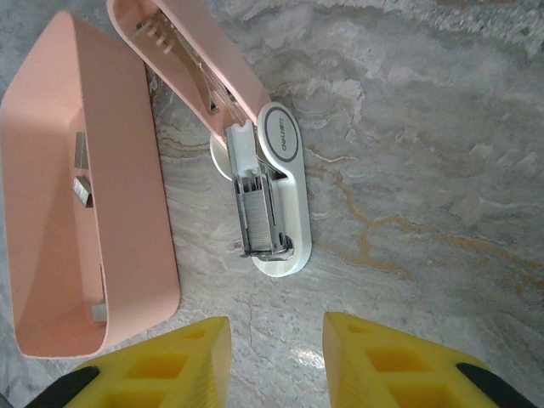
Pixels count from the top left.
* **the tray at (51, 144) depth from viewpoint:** 0.260 metres.
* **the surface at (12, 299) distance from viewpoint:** 0.217 metres.
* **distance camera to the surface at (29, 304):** 0.222 metres.
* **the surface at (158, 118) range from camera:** 0.196 metres.
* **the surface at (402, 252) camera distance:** 0.111 metres.
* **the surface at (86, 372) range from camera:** 0.063 metres.
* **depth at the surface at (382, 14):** 0.116 metres.
